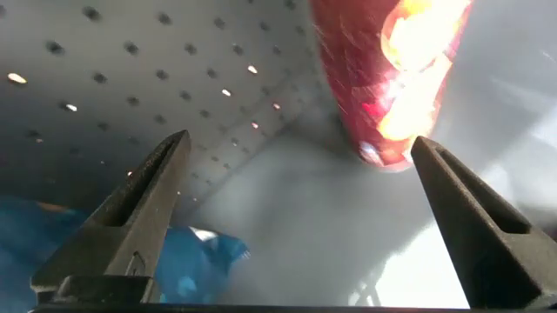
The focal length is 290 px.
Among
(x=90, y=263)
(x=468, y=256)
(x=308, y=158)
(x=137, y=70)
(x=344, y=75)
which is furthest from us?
(x=308, y=158)

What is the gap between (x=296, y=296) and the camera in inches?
9.29

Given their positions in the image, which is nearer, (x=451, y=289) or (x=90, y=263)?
(x=90, y=263)

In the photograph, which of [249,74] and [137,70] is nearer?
[137,70]

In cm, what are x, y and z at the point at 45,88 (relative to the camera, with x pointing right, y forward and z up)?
(-11.8, 14.2, 3.6)

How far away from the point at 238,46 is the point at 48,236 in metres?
0.17

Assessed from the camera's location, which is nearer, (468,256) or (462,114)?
(468,256)

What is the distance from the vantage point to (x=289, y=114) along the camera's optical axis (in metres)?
0.28

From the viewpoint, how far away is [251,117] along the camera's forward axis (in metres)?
0.26

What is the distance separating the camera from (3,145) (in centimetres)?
14.6

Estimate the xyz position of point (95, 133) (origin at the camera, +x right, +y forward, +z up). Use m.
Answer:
(-0.115, 0.176, 0.016)

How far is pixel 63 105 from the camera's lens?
0.503ft

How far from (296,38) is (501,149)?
0.19 meters

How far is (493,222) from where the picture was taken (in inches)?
3.07

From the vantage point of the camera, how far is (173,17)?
159 mm

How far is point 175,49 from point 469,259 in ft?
0.58

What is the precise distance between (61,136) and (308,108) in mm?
209

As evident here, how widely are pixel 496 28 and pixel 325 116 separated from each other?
0.587 ft

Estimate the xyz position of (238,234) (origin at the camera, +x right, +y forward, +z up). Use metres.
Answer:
(-0.039, 0.268, -0.071)

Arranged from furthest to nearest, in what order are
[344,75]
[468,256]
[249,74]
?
1. [249,74]
2. [344,75]
3. [468,256]

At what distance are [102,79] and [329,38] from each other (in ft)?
0.42

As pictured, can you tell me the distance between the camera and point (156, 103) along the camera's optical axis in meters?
0.19

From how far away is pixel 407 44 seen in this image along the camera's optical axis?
4.02 inches
